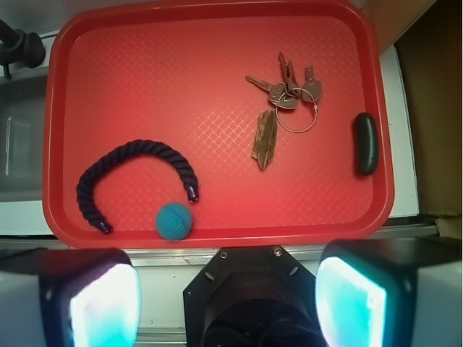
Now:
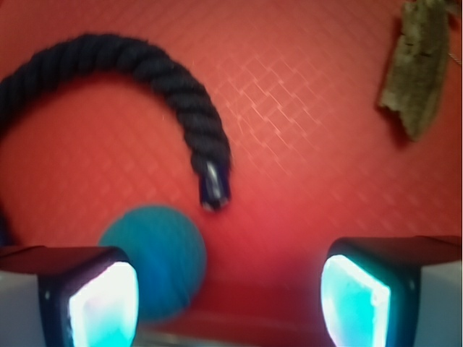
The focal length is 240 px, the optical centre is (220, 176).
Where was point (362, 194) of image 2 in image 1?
[248, 190]
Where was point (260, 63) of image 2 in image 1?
[205, 145]
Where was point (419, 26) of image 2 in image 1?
[264, 124]
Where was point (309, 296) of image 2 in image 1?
[232, 231]
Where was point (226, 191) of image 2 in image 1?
[197, 195]
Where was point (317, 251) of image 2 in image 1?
[233, 213]
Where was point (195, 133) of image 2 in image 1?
[184, 176]
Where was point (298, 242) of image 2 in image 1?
[226, 211]
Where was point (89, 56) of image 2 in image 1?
[139, 149]
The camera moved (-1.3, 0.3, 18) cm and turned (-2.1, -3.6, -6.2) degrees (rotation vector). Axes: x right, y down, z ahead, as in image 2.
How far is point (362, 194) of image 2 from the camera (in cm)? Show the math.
In image 1: (248, 190)
Lens distortion: too large to triangulate
Depth ~ 10.3 cm
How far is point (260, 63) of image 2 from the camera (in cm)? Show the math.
In image 1: (205, 145)
Lens distortion: small
Without the rotation = (205, 145) rotated by (2.1, 3.6, 6.2) degrees = (224, 135)
Parallax in y = 135 - 63 = 72 px
Pixels from centre = 135 - 176 = -41 px
Depth = (focal length * move down - pixels from centre * move ahead) / parallax = (240 * 0.3 - (-41) * 18) / 72 = (72 - (-738)) / 72 = 810 / 72 = 11.2 cm
